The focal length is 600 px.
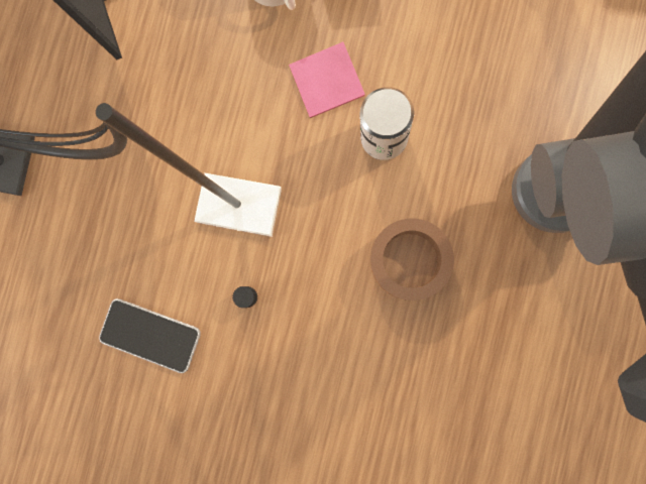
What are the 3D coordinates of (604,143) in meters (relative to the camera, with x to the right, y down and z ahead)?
(0.186, -0.065, 0.407)

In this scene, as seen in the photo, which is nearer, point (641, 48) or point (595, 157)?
point (595, 157)

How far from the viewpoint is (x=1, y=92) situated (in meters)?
0.909

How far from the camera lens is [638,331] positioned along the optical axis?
31.89 inches

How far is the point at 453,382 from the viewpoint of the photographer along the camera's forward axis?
821mm

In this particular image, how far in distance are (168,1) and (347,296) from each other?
1.720 ft

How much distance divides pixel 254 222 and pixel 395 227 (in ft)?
0.651

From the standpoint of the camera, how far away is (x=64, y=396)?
0.860 m

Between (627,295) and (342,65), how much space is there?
50.0cm

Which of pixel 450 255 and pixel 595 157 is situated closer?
pixel 595 157

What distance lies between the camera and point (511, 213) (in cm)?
83.6

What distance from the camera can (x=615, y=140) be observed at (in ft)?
1.337

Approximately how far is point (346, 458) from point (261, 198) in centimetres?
38.0

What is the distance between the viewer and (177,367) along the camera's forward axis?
0.843 meters

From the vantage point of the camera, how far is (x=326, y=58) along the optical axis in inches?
34.17

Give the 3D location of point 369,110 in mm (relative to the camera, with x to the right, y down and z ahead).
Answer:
(57, -162, 738)

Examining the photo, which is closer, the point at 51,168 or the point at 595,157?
the point at 595,157

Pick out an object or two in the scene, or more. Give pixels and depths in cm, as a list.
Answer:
- tile (327, 80): 86.5 cm
- phone (149, 336): 85.0 cm
- can (386, 122): 73.6 cm
